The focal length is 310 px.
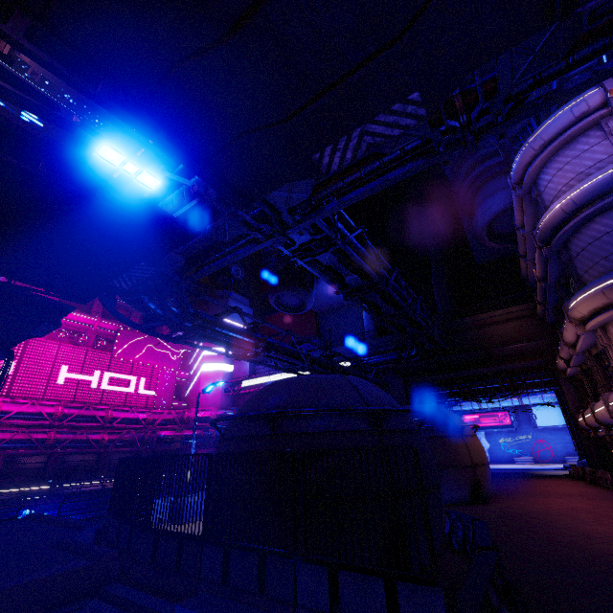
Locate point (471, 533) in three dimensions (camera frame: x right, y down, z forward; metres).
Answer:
(4.54, 6.26, 8.43)

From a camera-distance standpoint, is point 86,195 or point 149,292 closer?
point 86,195

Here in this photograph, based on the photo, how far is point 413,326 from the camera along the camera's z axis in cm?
2405

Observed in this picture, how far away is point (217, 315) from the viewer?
18.7 meters

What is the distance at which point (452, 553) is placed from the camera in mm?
8711

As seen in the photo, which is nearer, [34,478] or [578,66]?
[578,66]

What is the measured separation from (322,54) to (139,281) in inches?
207

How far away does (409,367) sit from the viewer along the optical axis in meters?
31.7

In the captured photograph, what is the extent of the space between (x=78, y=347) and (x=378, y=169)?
42.0 meters

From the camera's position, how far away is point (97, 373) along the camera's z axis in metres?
37.6

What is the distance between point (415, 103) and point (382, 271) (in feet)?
48.4

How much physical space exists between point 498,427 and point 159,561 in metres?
49.8

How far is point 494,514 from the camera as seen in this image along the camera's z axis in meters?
13.1

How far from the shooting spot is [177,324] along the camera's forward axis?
14.4m

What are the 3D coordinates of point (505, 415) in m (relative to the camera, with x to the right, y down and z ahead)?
(28.49, 15.58, 43.94)

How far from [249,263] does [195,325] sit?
5418 cm

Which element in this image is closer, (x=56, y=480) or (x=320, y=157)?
(x=320, y=157)

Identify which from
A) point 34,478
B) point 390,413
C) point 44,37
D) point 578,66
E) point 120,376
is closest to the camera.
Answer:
point 44,37

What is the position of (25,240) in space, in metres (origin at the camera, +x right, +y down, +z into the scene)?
(-4.68, -1.09, 5.10)

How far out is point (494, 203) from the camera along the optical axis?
26000mm

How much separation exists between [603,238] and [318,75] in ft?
58.4

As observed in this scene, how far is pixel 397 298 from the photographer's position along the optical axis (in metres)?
18.2

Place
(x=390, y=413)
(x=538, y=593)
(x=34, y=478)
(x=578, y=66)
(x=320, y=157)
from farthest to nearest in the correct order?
(x=34, y=478)
(x=390, y=413)
(x=538, y=593)
(x=578, y=66)
(x=320, y=157)
